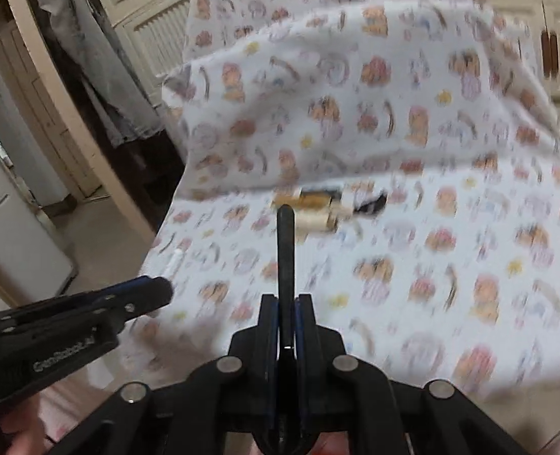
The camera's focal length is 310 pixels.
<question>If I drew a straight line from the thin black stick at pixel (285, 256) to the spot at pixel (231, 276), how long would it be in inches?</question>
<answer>8.3 in</answer>
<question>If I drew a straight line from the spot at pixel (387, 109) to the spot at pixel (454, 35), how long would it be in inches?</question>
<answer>4.5 in</answer>
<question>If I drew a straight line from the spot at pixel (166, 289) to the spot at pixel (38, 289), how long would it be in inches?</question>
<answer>54.9 in</answer>
